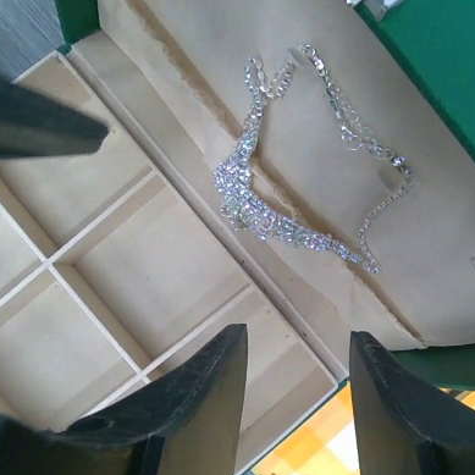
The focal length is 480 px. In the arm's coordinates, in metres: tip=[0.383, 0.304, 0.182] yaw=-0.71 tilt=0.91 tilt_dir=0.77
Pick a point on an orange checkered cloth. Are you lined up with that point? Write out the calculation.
Orange checkered cloth: at (309, 473)
Where the gripper would land if lowered straight down: (270, 318)
Gap right in the image ~ 0.026 m
Gap up in the image ~ -0.100 m
Image right, in the arm's axes = (cos(yaw), sin(yaw)) = (cos(-0.71), sin(-0.71)) = (0.758, -0.652)
Image up, in the arm's axes = (-sin(yaw), cos(yaw)) = (0.652, 0.758)
Move = gap right * image right + gap up * image up = 0.026 * (0.758, -0.652) + (-0.100) * (0.652, 0.758) = (-0.045, -0.093) m
Target = tip + move = (0.383, 0.304) + (-0.045, -0.093) = (0.338, 0.211) m
Distance to move = sqrt((-0.045)**2 + (-0.093)**2) = 0.103 m
Lined up (within 0.02 m)? 0.103 >= 0.02, so no
